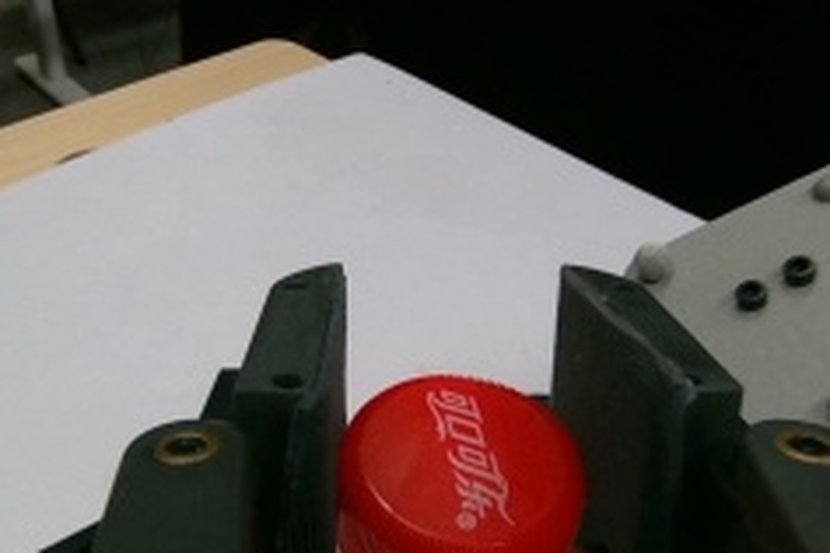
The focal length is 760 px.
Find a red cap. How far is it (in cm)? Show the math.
Pixel: (464, 477)
Edge pixels: (341, 500), (583, 500)
Apparent size = 583 - 341 = 242 px
Real size ~ 2.7 cm
Distance = focal length * real size / apparent size = 760 * 2.7 / 242 = 8.5 cm
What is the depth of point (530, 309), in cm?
43.2
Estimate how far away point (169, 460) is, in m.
0.070
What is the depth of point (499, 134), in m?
0.567
